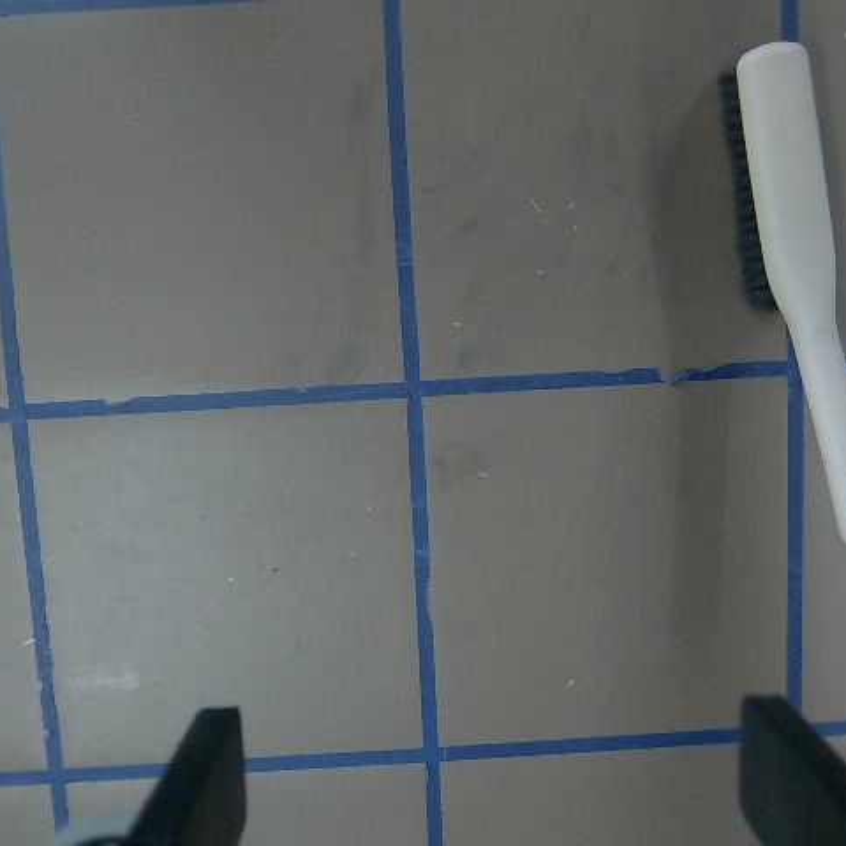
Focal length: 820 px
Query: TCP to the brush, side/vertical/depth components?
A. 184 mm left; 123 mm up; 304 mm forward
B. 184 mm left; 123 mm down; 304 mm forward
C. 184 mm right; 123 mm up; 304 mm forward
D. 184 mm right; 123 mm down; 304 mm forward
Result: C
